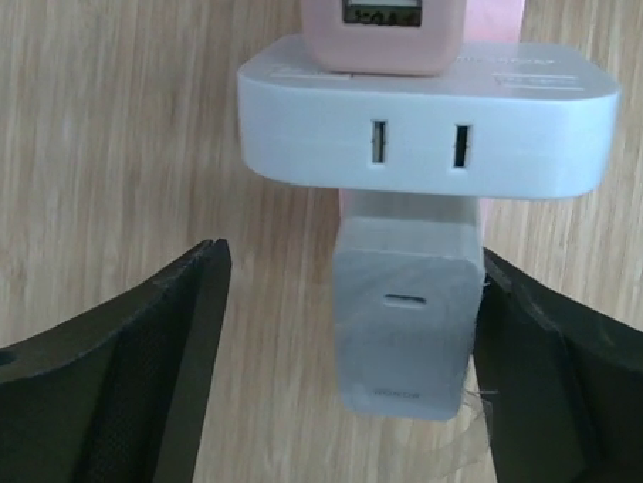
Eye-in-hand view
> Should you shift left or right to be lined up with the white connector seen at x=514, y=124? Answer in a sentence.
To line up with the white connector seen at x=514, y=124, the gripper must shift right.
